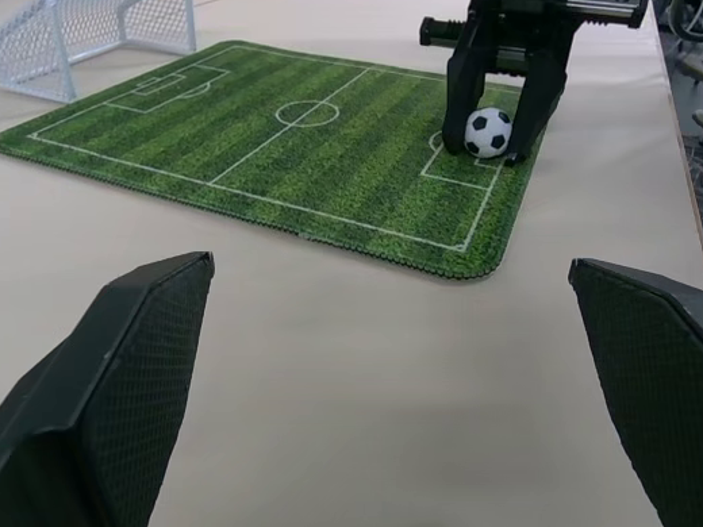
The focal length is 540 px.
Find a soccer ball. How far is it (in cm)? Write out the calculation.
Pixel: (488, 124)
Edge pixels: (488, 108), (488, 157)
Apparent size = 157 − 108 = 49 px
Real size ≈ 2.3 cm
Depth = focal length × real size ÷ apparent size = 540 × 2.3 ÷ 49 = 25.3 cm
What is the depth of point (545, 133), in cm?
27.6
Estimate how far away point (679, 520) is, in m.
0.069
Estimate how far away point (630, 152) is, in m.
0.264
